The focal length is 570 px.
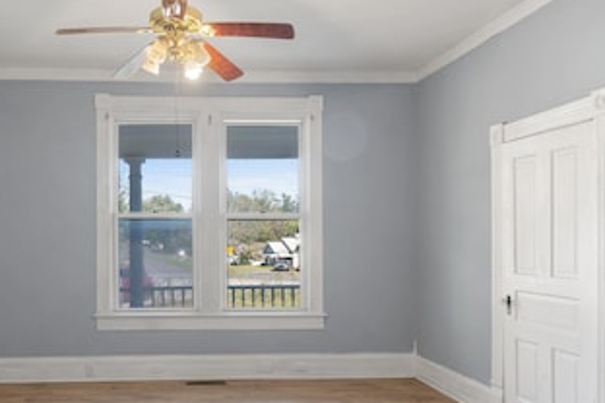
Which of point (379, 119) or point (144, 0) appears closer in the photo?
point (144, 0)

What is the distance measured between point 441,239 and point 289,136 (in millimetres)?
1639

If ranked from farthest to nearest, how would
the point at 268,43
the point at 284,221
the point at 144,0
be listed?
the point at 284,221 → the point at 268,43 → the point at 144,0

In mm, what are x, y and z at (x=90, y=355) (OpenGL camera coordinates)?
(-1918, -1397, -4841)

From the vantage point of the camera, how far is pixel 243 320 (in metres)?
5.22

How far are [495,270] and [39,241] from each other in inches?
147

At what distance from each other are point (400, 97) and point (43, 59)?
3.26 meters

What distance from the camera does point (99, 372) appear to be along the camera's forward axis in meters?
4.84

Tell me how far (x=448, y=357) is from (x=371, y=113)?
229 centimetres

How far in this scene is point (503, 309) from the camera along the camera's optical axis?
4330mm

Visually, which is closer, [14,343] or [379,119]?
[14,343]

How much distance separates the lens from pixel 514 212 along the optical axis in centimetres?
427

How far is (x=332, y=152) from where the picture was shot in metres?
5.53

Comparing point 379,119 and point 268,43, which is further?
point 379,119

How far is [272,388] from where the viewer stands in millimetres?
4891

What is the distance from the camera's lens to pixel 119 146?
17.0 ft

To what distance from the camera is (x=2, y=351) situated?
466 cm

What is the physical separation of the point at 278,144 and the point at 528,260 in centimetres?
241

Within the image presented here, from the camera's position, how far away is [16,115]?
4845mm

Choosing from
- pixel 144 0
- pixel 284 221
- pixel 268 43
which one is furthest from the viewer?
pixel 284 221

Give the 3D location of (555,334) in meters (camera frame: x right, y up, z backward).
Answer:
(1.50, -0.83, -3.83)

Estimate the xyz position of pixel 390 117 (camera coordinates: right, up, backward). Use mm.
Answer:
(768, 767, -5695)

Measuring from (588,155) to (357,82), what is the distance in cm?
245
